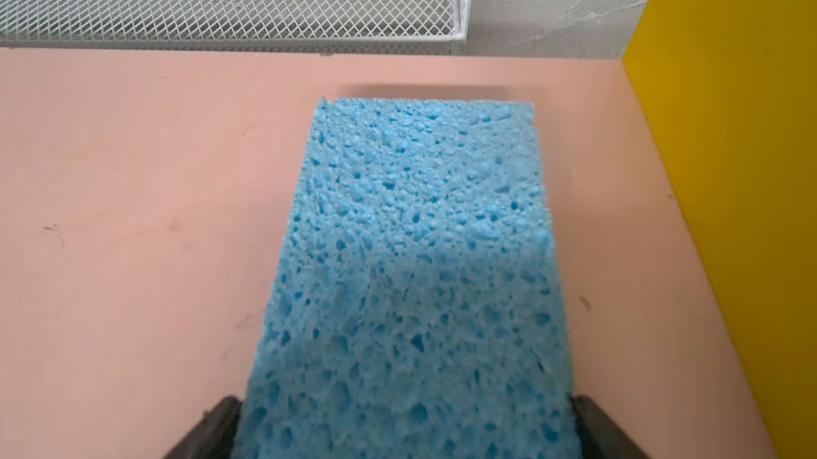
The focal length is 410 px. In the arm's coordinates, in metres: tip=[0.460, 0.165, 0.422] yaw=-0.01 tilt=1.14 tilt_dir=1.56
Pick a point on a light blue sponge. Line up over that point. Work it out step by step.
Light blue sponge: at (419, 226)
Where the gripper would land: (404, 413)
Offset right in the picture ≈ 0.005 m
Offset up in the picture ≈ 0.040 m
Picture right, in the arm's axes = (cos(yaw), sin(yaw)) = (cos(-0.01), sin(-0.01)) = (1.000, -0.010)
Picture up, in the arm's axes = (-sin(yaw), cos(yaw)) = (0.010, 1.000)
Move = offset right × picture right + offset up × picture up = 0.005 × (1.000, -0.010) + 0.040 × (0.010, 1.000) = (0.005, 0.040) m
Target = tip + move = (0.460, 0.165) + (0.005, 0.040) = (0.465, 0.205) m
Length of the move = √(0.005² + 0.040²) = 0.040 m
Lined up already (within 0.02 m)? 0.040 ≥ 0.02, so no
